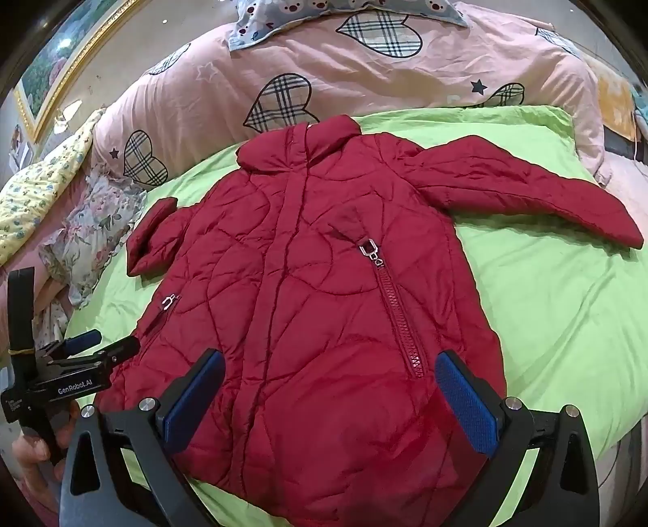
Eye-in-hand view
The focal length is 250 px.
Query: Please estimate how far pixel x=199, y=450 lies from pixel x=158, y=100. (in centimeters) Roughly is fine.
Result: 72 centimeters.
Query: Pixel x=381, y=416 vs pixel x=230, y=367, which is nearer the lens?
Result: Pixel x=381, y=416.
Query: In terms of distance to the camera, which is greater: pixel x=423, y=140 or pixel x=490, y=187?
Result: Pixel x=423, y=140.
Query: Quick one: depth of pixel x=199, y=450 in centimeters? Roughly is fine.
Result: 18 centimeters.
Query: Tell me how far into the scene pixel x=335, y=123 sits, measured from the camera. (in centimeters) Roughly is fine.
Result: 42 centimeters.
